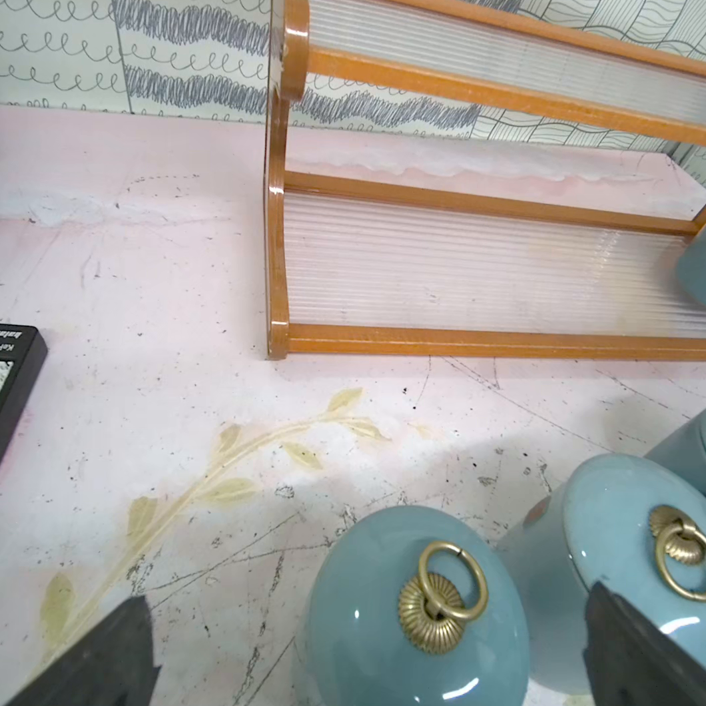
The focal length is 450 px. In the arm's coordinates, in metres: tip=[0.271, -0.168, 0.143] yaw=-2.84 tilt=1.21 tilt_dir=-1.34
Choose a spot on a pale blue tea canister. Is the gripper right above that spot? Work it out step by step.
Pale blue tea canister: at (409, 644)
Where the gripper would land: (335, 674)
Gap right in the image: about 0.020 m
Gap up in the image: about 0.006 m
Image right, in the arm's axes = (cos(yaw), sin(yaw)) = (cos(-2.84), sin(-2.84)) = (-0.955, -0.297)
Image up, in the arm's axes = (-sin(yaw), cos(yaw)) = (0.297, -0.955)
Move = gap right * image right + gap up * image up = 0.020 * (-0.955, -0.297) + 0.006 * (0.297, -0.955) = (-0.017, -0.012) m
Goal = tip + move = (0.271, -0.168) + (-0.017, -0.012) = (0.254, -0.180) m
Distance to move = sqrt((-0.017)^2 + (-0.012)^2) = 0.021 m
Lined up (within 0.02 m)? 0.021 >= 0.02, so no
